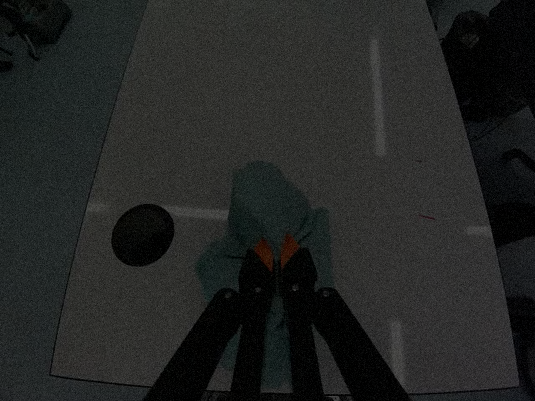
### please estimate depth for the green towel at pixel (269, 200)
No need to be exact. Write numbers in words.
One hundred eighty-five millimetres

